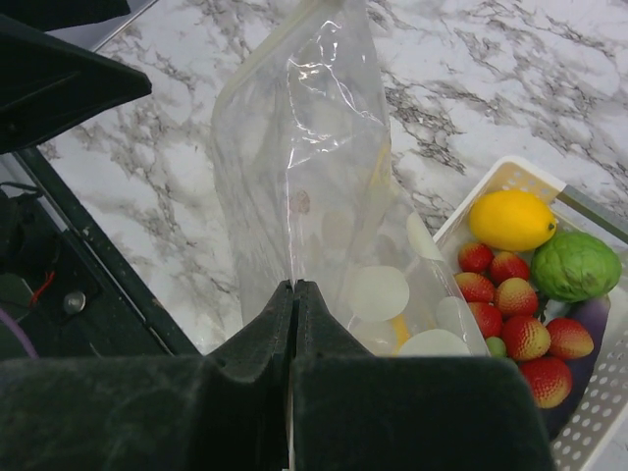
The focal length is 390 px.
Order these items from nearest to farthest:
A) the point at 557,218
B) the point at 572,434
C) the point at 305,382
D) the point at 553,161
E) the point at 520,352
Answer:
the point at 305,382, the point at 520,352, the point at 572,434, the point at 557,218, the point at 553,161

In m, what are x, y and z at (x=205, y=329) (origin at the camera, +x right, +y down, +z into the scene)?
(-0.133, 0.108, 0.458)

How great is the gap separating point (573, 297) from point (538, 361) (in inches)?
3.47

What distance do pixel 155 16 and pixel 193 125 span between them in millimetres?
225

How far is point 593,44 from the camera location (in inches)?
19.54

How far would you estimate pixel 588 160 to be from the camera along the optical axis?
1.489 ft

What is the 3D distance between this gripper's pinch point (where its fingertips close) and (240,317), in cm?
32.7

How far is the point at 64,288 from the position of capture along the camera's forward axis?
492 mm

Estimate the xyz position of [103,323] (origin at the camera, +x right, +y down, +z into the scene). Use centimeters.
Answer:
(-26.6, 10.6, 47.5)

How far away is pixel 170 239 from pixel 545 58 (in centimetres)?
54.4

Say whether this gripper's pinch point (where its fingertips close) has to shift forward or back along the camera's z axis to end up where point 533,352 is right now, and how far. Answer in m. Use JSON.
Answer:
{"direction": "forward", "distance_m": 0.155}

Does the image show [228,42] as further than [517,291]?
Yes

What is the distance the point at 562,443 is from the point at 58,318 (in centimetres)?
57.2

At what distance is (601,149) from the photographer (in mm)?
456

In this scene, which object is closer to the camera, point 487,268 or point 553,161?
point 487,268

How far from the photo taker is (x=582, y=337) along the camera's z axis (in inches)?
12.74

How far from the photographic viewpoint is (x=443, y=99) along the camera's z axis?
19.73 inches

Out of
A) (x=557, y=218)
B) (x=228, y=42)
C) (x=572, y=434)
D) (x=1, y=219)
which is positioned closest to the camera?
(x=572, y=434)

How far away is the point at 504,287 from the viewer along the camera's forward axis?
0.347 metres

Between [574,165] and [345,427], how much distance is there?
533 mm

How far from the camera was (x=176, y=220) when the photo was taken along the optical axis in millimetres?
503

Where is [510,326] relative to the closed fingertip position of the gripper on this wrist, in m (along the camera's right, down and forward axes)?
(0.169, 0.055, 0.173)

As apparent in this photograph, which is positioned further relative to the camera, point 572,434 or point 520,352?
point 572,434

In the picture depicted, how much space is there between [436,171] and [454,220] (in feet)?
0.395

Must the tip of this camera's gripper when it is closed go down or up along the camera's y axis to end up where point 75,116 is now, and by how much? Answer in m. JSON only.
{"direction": "up", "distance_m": 0.087}

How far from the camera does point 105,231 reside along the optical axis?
0.512 meters

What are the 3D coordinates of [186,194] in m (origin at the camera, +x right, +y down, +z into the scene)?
(-0.173, -0.058, 0.511)
